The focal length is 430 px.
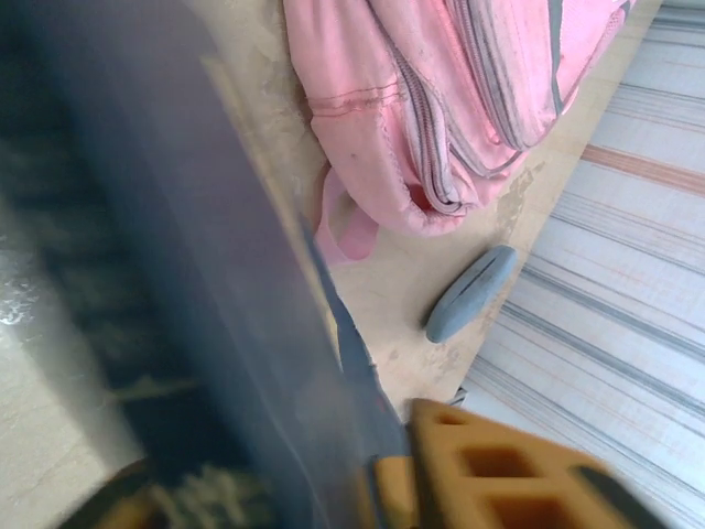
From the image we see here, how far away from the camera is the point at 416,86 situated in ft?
0.642

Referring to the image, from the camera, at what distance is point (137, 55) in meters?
0.154

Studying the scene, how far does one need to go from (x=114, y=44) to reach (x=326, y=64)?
0.273ft

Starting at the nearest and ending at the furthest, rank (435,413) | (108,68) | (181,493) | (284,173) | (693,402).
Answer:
(181,493)
(435,413)
(108,68)
(284,173)
(693,402)

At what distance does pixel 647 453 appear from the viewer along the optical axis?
0.640 m

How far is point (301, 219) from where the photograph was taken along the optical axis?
0.262 meters

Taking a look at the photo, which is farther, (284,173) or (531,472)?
(284,173)

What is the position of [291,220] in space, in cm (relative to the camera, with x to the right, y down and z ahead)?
(-3.4, -2.6, 25.4)

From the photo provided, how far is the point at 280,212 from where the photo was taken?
0.241 metres

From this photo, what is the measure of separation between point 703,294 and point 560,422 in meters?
0.287

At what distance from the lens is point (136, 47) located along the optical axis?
15.3 cm

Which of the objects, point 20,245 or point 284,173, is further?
point 284,173

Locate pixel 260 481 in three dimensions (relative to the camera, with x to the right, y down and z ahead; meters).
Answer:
(-0.013, 0.031, 0.062)

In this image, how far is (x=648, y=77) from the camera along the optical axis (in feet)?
2.225

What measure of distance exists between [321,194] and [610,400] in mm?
643

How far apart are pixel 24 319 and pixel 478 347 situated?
0.671 m

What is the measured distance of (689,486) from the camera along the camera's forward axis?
611 mm

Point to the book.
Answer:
(198, 276)
